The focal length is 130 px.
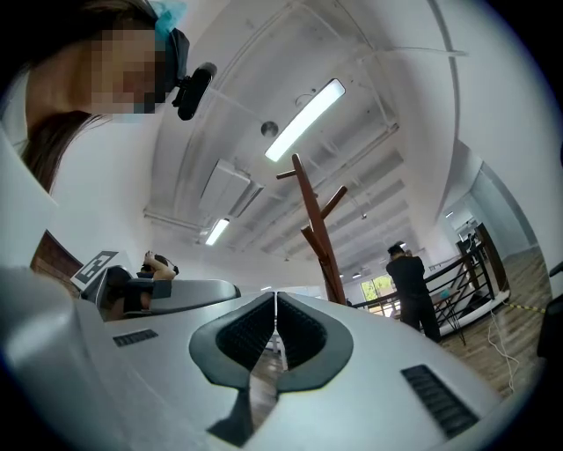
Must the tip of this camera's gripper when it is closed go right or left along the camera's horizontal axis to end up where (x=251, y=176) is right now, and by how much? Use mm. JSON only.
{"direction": "left", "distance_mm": 431}

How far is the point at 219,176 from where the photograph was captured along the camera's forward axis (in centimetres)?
154.6

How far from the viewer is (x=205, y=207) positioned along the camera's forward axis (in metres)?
1.932

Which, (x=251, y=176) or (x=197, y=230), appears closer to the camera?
(x=251, y=176)

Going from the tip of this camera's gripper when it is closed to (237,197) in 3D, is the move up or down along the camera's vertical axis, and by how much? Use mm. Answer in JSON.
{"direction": "up", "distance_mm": 454}

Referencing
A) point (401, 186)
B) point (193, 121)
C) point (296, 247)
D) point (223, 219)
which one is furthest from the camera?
point (296, 247)

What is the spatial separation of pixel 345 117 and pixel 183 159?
2504mm

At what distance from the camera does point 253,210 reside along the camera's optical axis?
2.950 metres

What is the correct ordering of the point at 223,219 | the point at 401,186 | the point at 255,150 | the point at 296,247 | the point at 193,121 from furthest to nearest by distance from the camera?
the point at 296,247
the point at 401,186
the point at 223,219
the point at 255,150
the point at 193,121

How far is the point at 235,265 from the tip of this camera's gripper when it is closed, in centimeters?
394.7

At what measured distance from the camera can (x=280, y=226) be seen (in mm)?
3623

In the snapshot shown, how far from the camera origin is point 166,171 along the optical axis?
1611 mm

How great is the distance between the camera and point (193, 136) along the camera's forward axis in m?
1.355

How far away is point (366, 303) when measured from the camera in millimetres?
2015

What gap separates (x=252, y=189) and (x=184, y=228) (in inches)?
69.77

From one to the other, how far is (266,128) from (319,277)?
213.65 inches

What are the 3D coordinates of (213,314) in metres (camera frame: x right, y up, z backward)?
(-0.041, -0.054, -0.066)

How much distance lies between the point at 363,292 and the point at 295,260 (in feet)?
11.391

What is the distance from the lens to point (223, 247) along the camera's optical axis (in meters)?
3.703

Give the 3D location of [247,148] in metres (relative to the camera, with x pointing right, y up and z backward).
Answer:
(-0.496, 1.114, -1.753)

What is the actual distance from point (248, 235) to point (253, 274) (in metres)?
1.196

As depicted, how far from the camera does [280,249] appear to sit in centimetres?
446.9

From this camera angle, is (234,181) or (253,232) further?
(253,232)

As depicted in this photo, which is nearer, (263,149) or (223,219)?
(263,149)

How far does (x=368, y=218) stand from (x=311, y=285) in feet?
10.503

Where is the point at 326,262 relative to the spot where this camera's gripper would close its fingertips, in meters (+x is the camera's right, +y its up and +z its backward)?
(0.098, -0.024, -0.149)

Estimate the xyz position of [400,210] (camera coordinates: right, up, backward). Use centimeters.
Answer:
(370.8, 43.2, -331.7)
